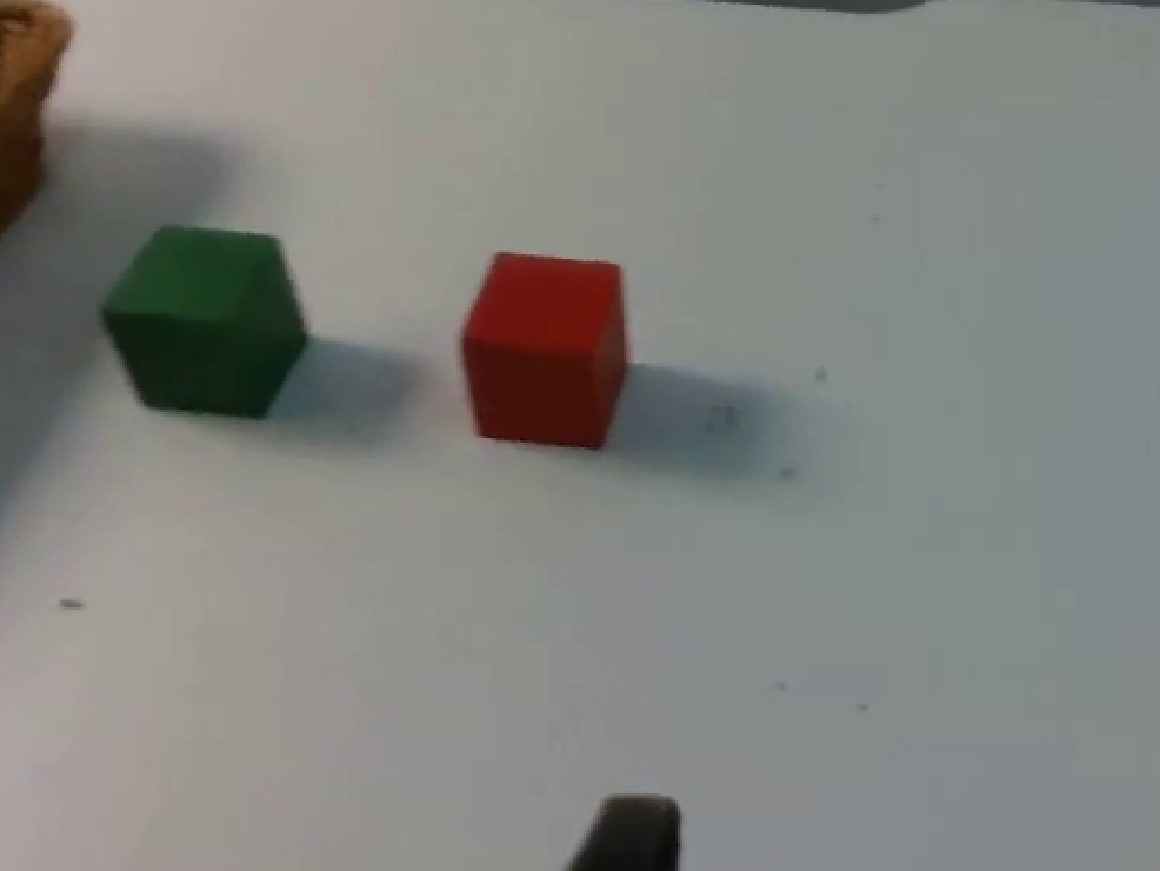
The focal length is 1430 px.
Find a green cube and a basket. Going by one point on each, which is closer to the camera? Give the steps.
Green cube: at (208, 323), depth ≈ 51.7 cm
Basket: at (20, 88), depth ≈ 59.8 cm
Comparison: 51.7 < 59.8
Answer: green cube
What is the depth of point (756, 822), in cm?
43.6
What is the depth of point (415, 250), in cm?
62.3
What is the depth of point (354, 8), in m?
0.758
